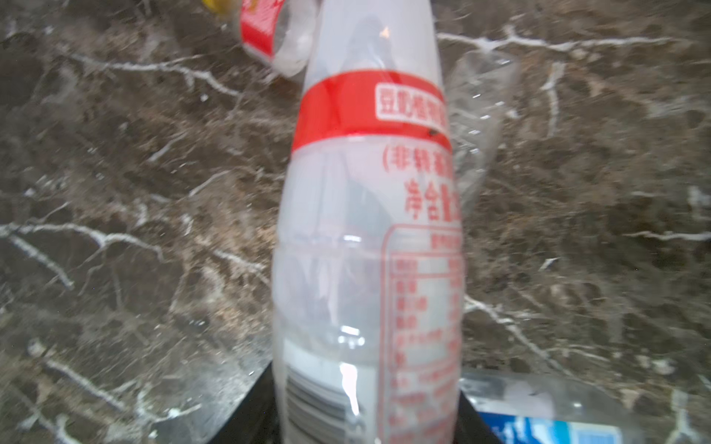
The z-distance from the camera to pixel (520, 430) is 143 millimetres.
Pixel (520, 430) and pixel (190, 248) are 273 millimetres apart.
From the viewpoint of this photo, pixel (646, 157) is 216 millimetres away.
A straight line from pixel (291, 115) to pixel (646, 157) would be 317 millimetres long.
